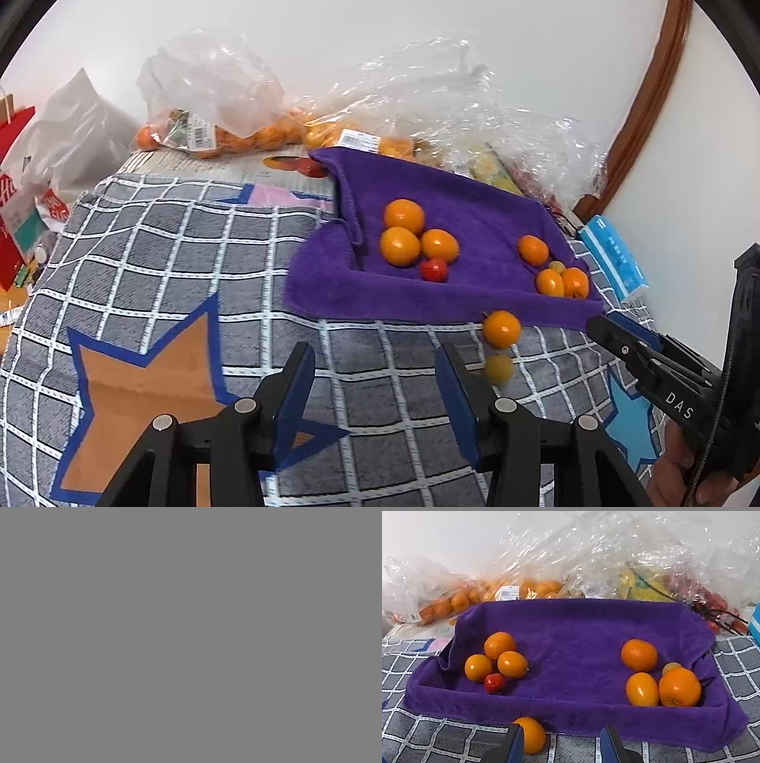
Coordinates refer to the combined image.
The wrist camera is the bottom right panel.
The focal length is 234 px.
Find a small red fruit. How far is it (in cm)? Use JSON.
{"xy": [494, 683], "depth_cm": 24.5}
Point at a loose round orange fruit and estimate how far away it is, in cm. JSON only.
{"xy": [530, 735], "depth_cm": 19.3}
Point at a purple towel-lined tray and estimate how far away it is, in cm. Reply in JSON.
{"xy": [580, 717], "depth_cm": 19.9}
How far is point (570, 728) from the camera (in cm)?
20.8
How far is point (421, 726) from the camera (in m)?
0.23
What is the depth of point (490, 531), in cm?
42.1
